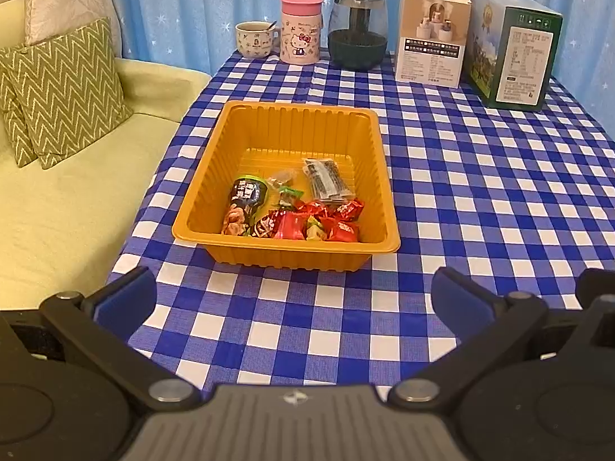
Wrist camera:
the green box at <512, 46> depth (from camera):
27 in
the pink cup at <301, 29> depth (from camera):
34 in
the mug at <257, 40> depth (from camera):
35 in
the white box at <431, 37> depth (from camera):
30 in
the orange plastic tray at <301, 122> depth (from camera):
24 in
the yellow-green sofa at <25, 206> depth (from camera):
39 in
